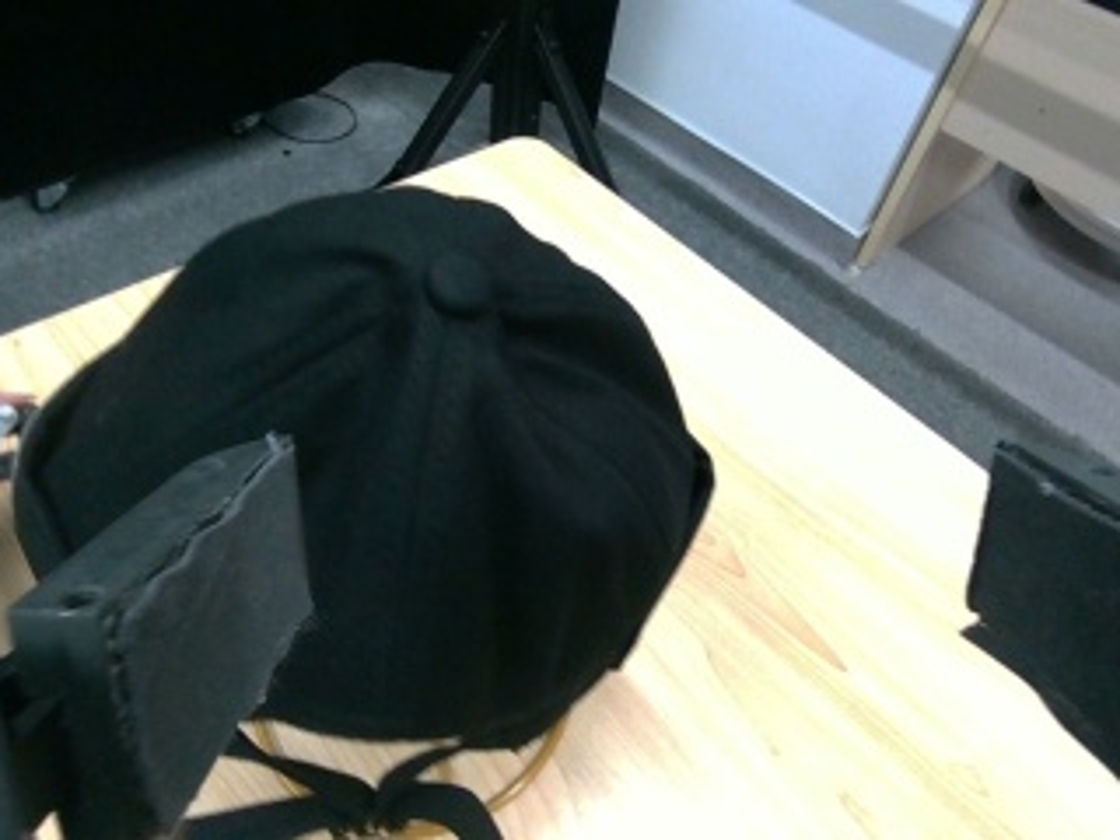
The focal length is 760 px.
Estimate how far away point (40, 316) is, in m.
1.273
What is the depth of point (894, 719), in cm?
39.0
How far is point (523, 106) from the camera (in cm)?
155.2
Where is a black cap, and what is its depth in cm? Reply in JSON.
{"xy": [376, 327], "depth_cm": 17.5}
